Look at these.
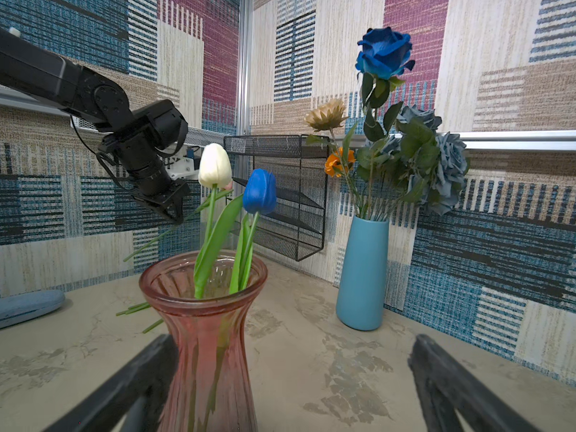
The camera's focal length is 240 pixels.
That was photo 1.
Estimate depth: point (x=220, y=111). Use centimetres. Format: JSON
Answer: {"value_cm": 86.4}
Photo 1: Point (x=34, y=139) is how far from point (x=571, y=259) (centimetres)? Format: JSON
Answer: {"value_cm": 109.3}
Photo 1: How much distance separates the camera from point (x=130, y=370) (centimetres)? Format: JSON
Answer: {"value_cm": 7.4}
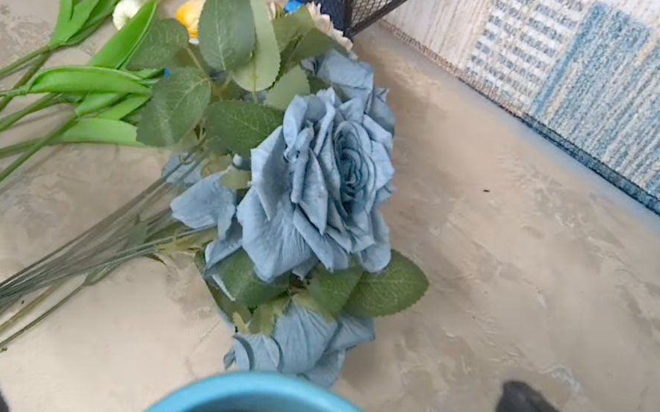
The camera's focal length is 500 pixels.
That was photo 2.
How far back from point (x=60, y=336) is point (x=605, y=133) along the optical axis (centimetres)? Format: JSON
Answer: {"value_cm": 13.8}
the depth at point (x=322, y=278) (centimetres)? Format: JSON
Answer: {"value_cm": 27.1}
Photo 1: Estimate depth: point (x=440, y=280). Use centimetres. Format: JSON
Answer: {"value_cm": 55.0}
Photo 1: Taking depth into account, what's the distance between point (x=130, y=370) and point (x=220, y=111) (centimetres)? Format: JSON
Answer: {"value_cm": 90.3}
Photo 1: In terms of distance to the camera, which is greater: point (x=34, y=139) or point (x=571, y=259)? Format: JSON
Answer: {"value": "point (x=34, y=139)"}
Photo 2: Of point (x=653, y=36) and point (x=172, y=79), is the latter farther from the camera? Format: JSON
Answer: {"value": false}
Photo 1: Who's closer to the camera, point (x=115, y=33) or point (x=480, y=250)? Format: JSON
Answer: {"value": "point (x=480, y=250)"}
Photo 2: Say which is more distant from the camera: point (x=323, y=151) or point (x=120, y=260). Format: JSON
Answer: {"value": "point (x=120, y=260)"}
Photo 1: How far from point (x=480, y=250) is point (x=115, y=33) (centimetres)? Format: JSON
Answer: {"value_cm": 97.9}
